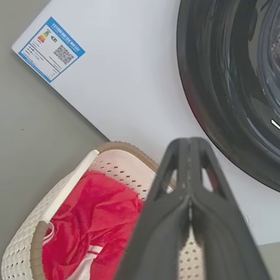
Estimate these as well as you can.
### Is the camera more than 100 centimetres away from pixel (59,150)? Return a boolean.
False

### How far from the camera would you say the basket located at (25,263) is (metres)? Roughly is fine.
0.42

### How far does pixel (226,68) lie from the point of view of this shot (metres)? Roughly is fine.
0.47

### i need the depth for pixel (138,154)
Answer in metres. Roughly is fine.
0.52

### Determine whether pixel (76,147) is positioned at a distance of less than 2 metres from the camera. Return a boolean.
True

